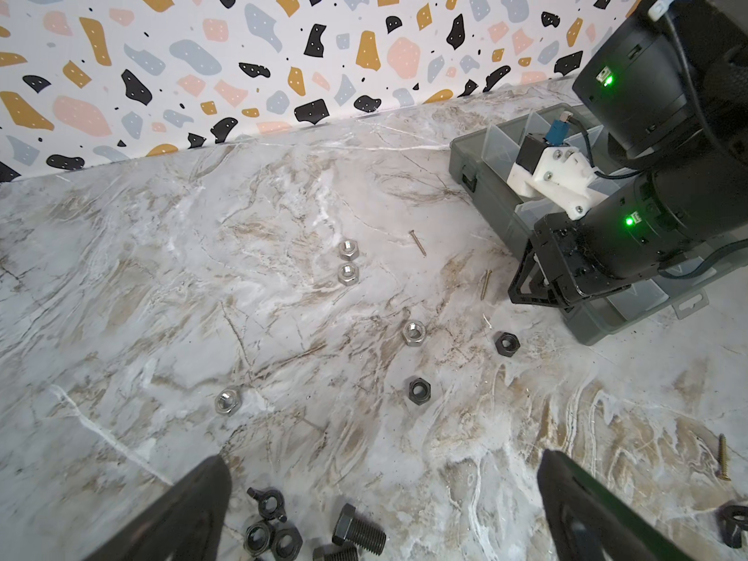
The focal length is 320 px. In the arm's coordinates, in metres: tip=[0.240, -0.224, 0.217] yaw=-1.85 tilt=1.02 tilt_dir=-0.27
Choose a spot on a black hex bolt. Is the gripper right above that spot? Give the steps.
Black hex bolt: at (356, 530)
Going straight down, the gripper lands at: (385, 497)
Gap right in the picture ~ -0.023 m
Gap up in the picture ~ -0.021 m
Picture right, in the arm's axes = (cos(yaw), sin(yaw)) = (cos(-1.85), sin(-1.85)) = (-0.276, -0.961)
Picture up, in the arm's axes = (-sin(yaw), cos(yaw)) = (0.961, -0.276)
Move = gap right * picture right + gap up * picture up = -0.023 * (-0.276, -0.961) + (-0.021) * (0.961, -0.276) = (-0.014, 0.028) m
Goal = tip + move = (0.240, -0.224) + (-0.014, 0.028) = (0.226, -0.196) m
Distance to move = sqrt((-0.014)**2 + 0.028**2) = 0.031 m
Lined up (within 0.02 m)? 0.031 >= 0.02, so no
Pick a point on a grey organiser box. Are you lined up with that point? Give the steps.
Grey organiser box: at (483, 150)
Going straight down, the gripper lands at: (385, 497)
Gap right in the picture ~ 0.133 m
Gap up in the picture ~ 0.370 m
Picture right, in the arm's axes = (cos(yaw), sin(yaw)) = (cos(-1.85), sin(-1.85)) = (-0.276, -0.961)
Picture up, in the arm's axes = (-sin(yaw), cos(yaw)) = (0.961, -0.276)
Move = gap right * picture right + gap up * picture up = 0.133 * (-0.276, -0.961) + 0.370 * (0.961, -0.276) = (0.319, -0.230) m
Goal = tip + move = (0.240, -0.224) + (0.319, -0.230) = (0.559, -0.454) m
Distance to move = sqrt(0.319**2 + (-0.230)**2) = 0.393 m
Lined up (within 0.02 m)? 0.393 >= 0.02, so no
